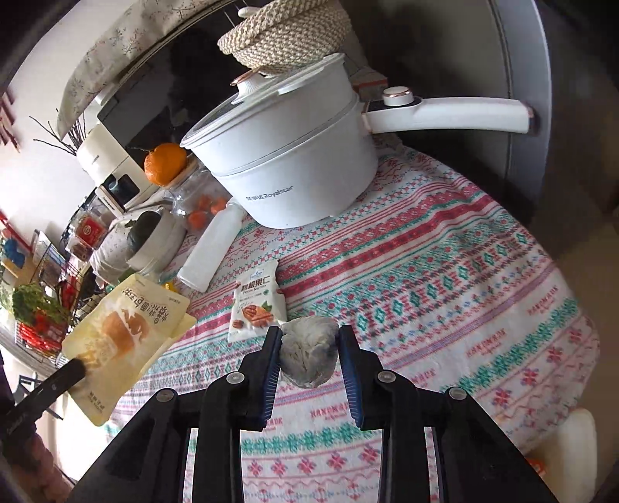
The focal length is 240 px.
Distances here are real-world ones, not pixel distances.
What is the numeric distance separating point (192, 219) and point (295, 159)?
0.280 meters

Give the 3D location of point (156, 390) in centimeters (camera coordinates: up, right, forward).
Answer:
(-17.6, -23.0, 26.6)

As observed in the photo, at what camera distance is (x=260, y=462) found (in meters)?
0.169

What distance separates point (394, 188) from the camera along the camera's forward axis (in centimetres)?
27.9

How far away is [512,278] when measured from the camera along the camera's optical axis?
15.7 cm

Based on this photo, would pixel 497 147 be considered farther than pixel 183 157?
No

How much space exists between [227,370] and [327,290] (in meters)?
0.145

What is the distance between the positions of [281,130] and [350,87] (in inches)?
4.39

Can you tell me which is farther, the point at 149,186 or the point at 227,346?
the point at 149,186

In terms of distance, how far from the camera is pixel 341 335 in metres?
0.113

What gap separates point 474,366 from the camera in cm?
14.3

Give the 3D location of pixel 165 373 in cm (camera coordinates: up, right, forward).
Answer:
(-14.8, -21.1, 27.7)

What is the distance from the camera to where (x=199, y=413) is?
0.212ft

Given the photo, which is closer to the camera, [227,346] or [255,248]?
[227,346]

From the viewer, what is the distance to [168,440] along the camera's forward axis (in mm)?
48

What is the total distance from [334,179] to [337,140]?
0.149ft

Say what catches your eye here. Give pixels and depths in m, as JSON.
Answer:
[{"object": "small nut packet", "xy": [255, 302], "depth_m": 0.259}]

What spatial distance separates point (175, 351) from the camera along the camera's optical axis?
29.2 cm
